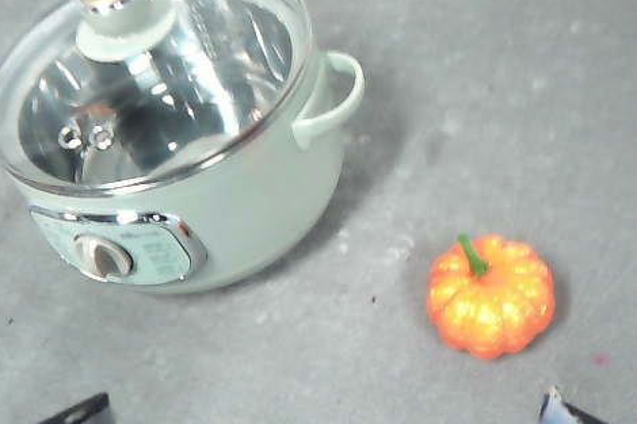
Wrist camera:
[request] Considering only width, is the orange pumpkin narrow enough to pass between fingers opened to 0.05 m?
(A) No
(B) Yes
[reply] (A)
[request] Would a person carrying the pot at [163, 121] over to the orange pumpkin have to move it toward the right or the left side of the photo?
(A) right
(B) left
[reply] (A)
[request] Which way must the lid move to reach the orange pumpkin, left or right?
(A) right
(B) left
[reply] (A)
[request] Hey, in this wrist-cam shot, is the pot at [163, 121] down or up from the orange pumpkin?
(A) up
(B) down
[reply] (A)
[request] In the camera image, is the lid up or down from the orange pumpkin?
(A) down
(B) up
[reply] (B)
